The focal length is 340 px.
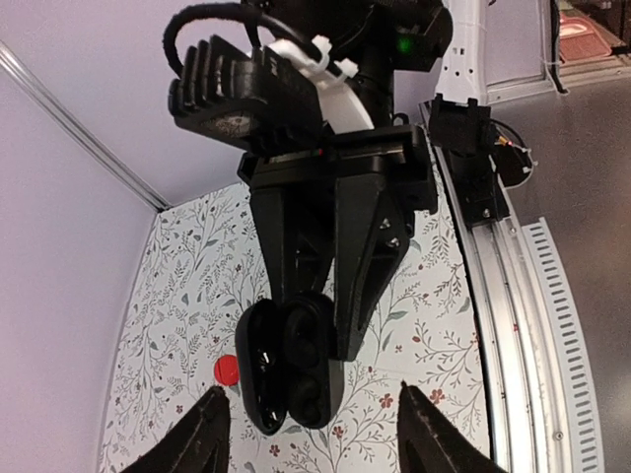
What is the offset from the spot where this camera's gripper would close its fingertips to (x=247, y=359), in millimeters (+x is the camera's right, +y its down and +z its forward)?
(-26, -1, 33)

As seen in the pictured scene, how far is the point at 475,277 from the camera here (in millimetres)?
407

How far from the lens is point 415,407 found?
77mm

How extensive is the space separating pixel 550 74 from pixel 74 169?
1.06 meters

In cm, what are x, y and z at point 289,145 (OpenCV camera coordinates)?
(-0.9, -3.2, 12.1)

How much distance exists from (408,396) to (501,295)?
1.193ft

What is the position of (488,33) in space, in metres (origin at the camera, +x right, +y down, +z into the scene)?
(0.325, -0.367, 0.488)

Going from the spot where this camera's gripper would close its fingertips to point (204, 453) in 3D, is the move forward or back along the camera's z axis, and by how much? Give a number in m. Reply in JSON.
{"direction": "back", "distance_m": 0.025}

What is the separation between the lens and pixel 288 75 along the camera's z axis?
0.10m

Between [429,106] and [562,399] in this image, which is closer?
[562,399]

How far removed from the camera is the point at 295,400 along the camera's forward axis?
13.5 cm

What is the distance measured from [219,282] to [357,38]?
52.1cm

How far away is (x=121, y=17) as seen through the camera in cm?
46.7

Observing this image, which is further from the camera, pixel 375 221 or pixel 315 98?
pixel 375 221

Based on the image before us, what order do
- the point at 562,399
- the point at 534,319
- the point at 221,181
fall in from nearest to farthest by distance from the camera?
the point at 562,399 < the point at 534,319 < the point at 221,181

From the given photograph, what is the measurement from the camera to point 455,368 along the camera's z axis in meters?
0.36

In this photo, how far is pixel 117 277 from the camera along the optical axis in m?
0.72

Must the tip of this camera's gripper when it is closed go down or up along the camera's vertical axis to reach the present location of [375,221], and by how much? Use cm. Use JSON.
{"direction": "up", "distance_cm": 5.6}

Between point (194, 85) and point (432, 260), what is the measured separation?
42.4 centimetres

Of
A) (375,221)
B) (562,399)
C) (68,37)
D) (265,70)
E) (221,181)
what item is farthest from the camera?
(221,181)

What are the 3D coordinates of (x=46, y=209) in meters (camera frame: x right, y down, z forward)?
(-0.575, -0.049, 0.571)

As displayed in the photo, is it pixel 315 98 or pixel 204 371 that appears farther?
pixel 204 371

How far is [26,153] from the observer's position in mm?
535

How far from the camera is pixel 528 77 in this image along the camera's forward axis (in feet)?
1.76

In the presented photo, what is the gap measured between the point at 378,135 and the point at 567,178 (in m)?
0.44

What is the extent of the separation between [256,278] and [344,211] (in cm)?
45.4

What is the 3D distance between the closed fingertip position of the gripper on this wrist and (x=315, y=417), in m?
0.05
